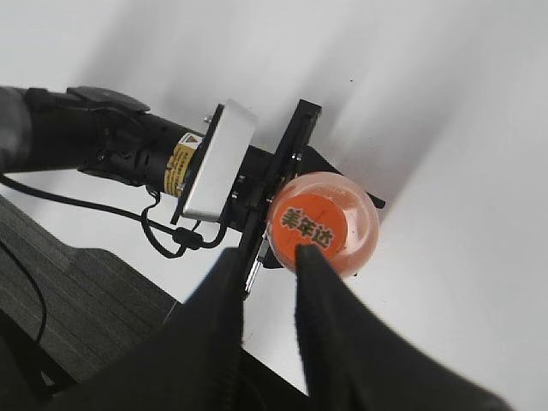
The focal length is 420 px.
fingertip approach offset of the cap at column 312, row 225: 4.7 centimetres
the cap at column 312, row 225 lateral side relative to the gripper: right
